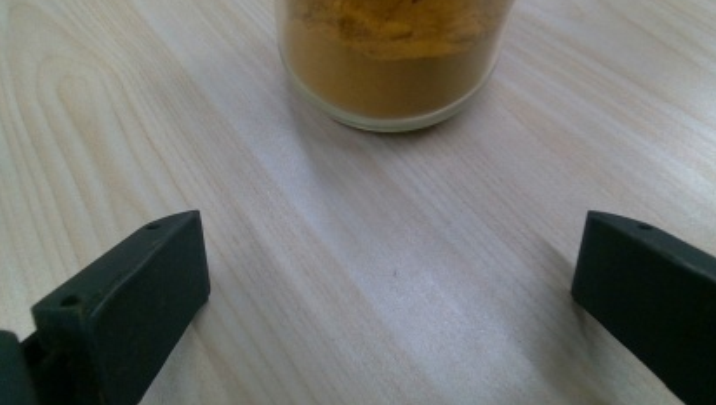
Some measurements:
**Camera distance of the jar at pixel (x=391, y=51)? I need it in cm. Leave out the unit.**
8.0

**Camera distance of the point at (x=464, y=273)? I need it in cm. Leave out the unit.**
8.7

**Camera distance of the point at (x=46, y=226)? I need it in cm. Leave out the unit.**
9.2

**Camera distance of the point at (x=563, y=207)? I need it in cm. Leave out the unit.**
9.5

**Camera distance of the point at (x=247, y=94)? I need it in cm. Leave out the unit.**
11.2

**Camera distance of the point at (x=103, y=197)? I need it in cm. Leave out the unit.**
9.6

